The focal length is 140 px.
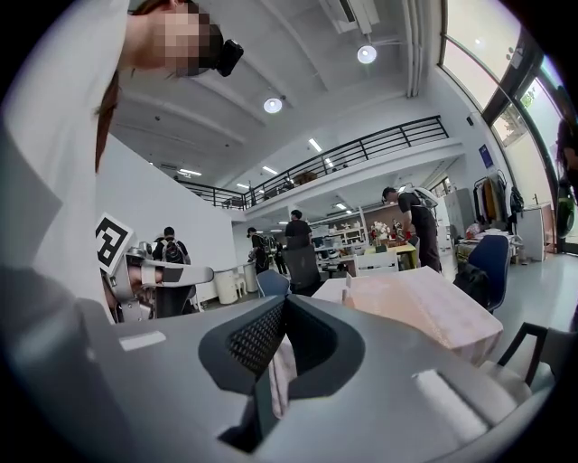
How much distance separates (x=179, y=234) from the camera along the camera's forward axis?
225.2 centimetres

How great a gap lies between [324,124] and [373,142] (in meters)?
1.968

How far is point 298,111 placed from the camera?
4.201 m

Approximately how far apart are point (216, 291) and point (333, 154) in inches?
213.67

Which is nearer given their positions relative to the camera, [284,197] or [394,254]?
[394,254]

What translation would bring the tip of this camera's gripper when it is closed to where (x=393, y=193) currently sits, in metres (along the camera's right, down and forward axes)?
(1.685, -0.607, 1.725)

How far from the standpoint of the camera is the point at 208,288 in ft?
8.076

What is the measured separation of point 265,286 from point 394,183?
17.552 feet

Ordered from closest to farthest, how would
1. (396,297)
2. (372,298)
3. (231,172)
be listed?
(396,297) → (372,298) → (231,172)

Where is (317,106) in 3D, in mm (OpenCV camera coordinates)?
(1049, -4425, 3893)

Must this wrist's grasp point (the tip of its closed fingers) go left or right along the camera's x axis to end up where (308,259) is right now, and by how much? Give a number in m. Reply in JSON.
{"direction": "right", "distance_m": 0.291}

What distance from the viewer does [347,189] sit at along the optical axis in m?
4.054

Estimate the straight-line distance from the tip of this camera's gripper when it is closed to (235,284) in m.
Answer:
3.350

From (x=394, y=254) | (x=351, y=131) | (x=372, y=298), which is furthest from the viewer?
(x=351, y=131)

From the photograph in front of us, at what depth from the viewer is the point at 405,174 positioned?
335.4cm

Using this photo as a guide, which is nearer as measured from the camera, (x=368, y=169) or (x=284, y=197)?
(x=368, y=169)

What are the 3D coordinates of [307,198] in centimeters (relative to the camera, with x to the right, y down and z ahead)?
(59.8, -94.5, 419.5)

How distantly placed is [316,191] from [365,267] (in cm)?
329.1

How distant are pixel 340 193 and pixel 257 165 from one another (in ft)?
14.390

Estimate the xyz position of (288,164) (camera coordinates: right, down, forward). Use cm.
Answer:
(0.5, -342.5, 684.2)

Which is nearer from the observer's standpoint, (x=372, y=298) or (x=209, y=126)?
(x=372, y=298)

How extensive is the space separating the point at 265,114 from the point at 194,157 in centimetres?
395.1

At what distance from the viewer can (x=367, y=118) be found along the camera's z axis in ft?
10.913

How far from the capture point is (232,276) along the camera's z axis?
2.736m

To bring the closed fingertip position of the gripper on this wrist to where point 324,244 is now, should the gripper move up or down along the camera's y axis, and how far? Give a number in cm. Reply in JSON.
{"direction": "down", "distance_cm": 43.6}

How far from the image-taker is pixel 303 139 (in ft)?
17.174

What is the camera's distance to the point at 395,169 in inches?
110.40
